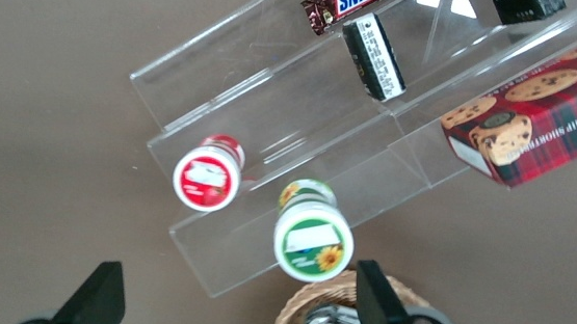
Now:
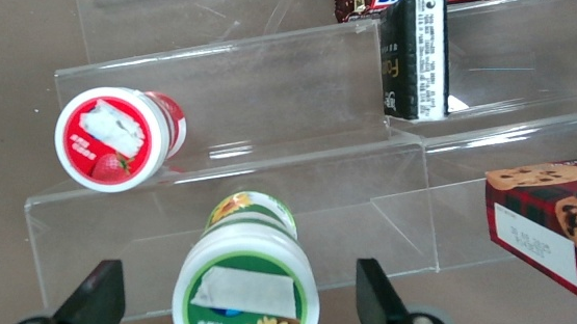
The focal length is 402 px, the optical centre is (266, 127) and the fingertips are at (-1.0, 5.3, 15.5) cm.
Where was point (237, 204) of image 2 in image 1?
[291, 191]
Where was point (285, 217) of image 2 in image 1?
[321, 188]
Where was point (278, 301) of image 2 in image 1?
[328, 237]
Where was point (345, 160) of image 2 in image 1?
[348, 141]
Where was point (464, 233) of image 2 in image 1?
[442, 156]
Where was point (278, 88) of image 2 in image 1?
[292, 103]
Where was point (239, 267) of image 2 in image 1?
[303, 227]
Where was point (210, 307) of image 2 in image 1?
[295, 251]
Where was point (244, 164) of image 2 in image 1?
[289, 163]
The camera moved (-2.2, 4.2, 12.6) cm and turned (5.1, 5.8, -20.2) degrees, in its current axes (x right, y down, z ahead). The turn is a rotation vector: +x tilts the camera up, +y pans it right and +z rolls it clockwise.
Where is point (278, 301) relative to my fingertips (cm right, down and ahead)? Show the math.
In image 1: (328, 237)
Lens distortion: small
Corrected for the turn = (328, 237) rotated by (-5.1, -5.8, 20.2) degrees = (240, 283)
Shift in x = 240 - 278 = -38 px
Pixels from centre = 240 - 266 = -26 px
Depth = (focal length × move right - pixels from centre × move ahead) / shift = (402 × (-2.2) - (-26) × 12.6) / (-38) = (-884.4 - (-327.6)) / (-38) = -556.8 / (-38) = 14.7 cm
Right of the camera = (x - centre x) × depth / focal length = (278 - 266) × 14.7 / 402 = 0.4 cm
Down from the camera = (y - centre y) × depth / focal length = (301 - 127) × 14.7 / 402 = 6.4 cm
From the fingertips = (right, down, depth) - fingertips = (0.4, 6.4, 14.7) - (-1.0, 5.3, 15.5) = (1.4, 1.1, -0.8) cm
Between the fingers? yes
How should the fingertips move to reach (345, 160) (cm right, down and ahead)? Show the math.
In image 1: (348, 141)
Lens distortion: small
Corrected for the turn = (348, 141) rotated by (-5.1, -5.8, 20.2) degrees = (292, 196)
Shift in x = 292 - 345 = -53 px
Pixels from centre = 292 - 266 = 26 px
Depth = (focal length × move right - pixels from centre × move ahead) / shift = (402 × (-2.2) - 26 × 12.6) / (-53) = (-884.4 - 327.6) / (-53) = -1212 / (-53) = 22.9 cm
Right of the camera = (x - centre x) × depth / focal length = (345 - 266) × 22.9 / 402 = 4.5 cm
Down from the camera = (y - centre y) × depth / focal length = (160 - 127) × 22.9 / 402 = 1.9 cm
From the fingertips = (right, down, depth) - fingertips = (4.5, 1.9, 22.9) - (-1.0, 5.3, 15.5) = (5.5, -3.4, 7.4) cm
Between the fingers? no
